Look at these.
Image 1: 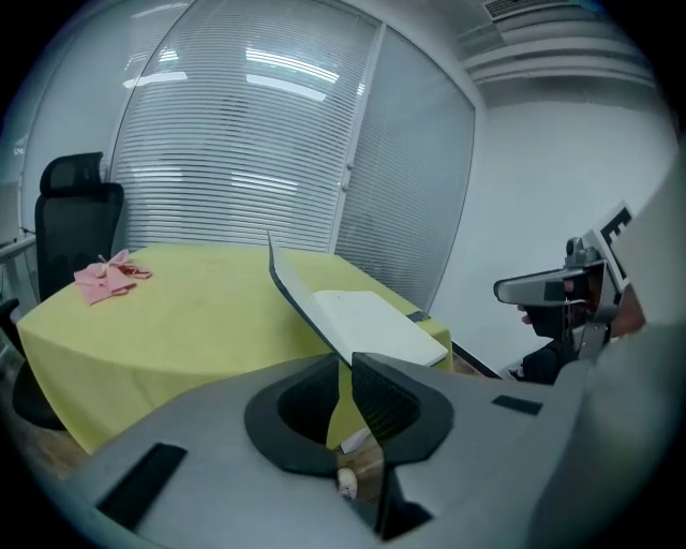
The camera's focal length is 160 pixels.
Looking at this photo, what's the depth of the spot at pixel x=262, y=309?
23.2 cm

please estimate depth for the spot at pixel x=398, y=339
21.3 cm

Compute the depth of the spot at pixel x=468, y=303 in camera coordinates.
122.4 cm

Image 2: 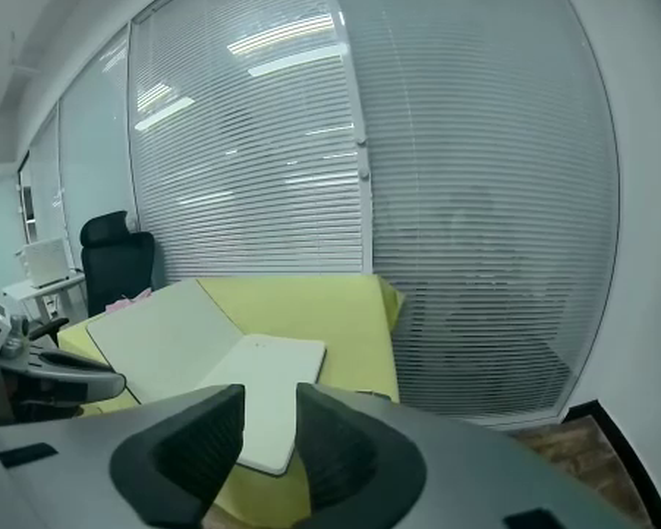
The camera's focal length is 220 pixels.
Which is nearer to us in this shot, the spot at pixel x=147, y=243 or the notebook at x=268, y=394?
The notebook at x=268, y=394

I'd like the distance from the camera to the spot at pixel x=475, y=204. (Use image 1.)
109.8 cm

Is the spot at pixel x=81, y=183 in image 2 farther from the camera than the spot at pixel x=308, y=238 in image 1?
Yep

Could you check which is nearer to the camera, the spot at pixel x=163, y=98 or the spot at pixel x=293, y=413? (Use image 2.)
The spot at pixel x=293, y=413

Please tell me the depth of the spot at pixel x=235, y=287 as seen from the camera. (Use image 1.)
27.2 cm

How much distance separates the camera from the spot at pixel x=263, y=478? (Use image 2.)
13.5 cm

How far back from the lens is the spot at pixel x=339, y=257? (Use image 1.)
72.9 cm

